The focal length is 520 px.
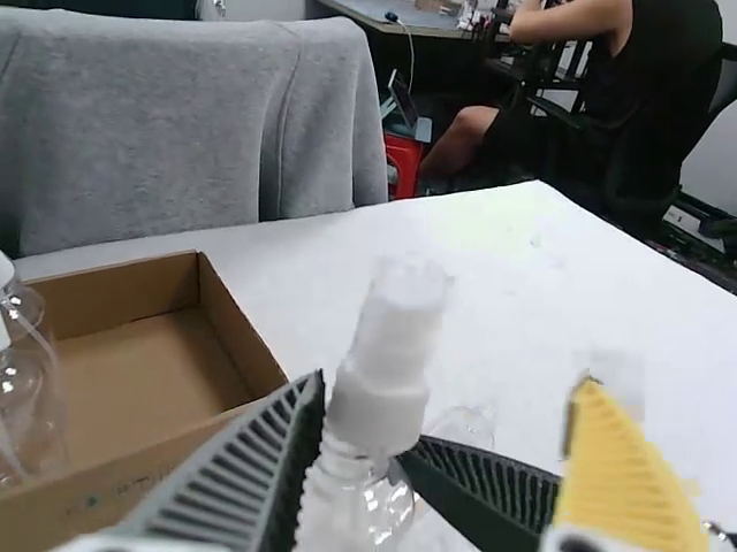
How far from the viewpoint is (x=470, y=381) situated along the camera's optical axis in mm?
398

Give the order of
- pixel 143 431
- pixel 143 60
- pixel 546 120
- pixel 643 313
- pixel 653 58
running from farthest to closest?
pixel 546 120
pixel 653 58
pixel 643 313
pixel 143 60
pixel 143 431

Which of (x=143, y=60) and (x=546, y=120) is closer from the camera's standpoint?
(x=143, y=60)

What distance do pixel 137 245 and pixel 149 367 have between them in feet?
0.49

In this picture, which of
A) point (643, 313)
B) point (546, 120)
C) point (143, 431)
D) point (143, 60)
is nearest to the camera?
point (143, 431)

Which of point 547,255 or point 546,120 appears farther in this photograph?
point 546,120

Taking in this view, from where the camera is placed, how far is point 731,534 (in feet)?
1.04

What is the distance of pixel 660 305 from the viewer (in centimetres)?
52.6

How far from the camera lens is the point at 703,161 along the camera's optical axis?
9.405ft

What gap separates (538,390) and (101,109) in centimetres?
39.0

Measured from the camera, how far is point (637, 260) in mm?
599

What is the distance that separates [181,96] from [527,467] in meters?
0.38

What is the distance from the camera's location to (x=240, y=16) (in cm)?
236.5

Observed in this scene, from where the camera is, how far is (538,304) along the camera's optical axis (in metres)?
0.50

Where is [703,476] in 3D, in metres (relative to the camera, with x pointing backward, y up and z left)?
(-0.354, -0.136, -0.228)

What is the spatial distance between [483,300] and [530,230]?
0.18 m

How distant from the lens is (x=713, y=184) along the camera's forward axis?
285.9 centimetres

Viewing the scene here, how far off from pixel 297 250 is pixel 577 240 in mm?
336

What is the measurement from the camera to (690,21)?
53.83 inches

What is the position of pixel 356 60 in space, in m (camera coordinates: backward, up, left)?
(-0.494, 0.207, 0.013)

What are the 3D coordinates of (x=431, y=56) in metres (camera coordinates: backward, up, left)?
(-2.347, 0.996, -0.278)

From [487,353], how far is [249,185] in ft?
0.88
